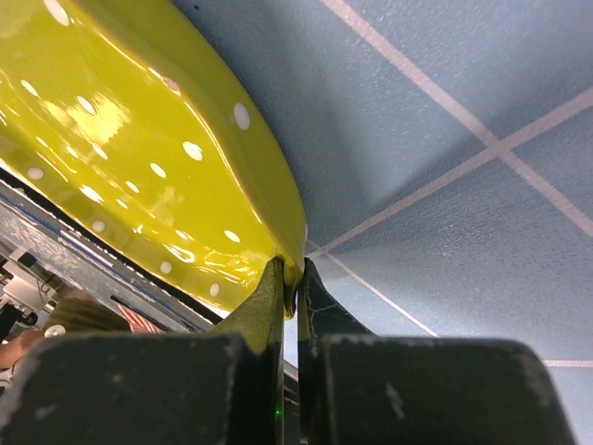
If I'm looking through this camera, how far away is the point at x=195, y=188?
It's 142 mm away.

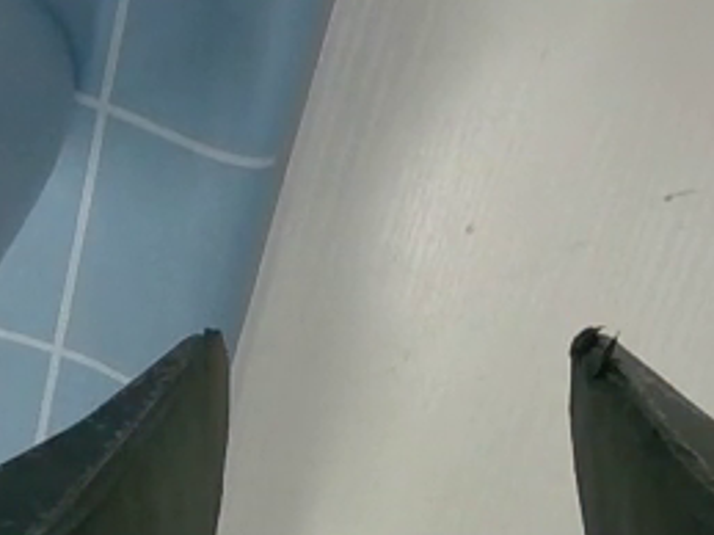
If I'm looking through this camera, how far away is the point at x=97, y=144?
It's 310 mm away.

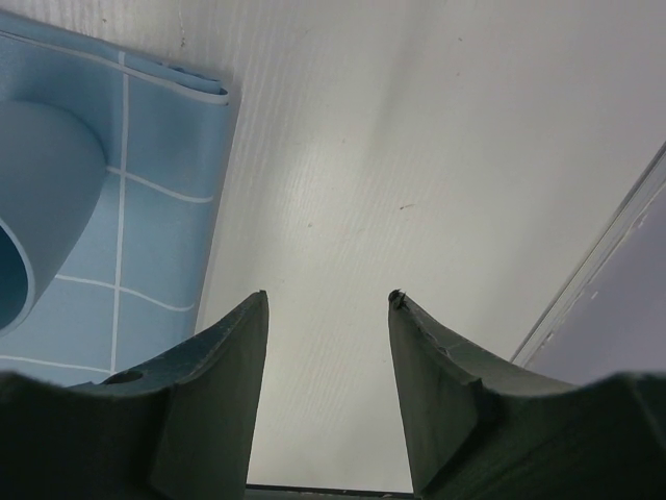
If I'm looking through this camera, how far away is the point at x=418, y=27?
It's 204 mm away.

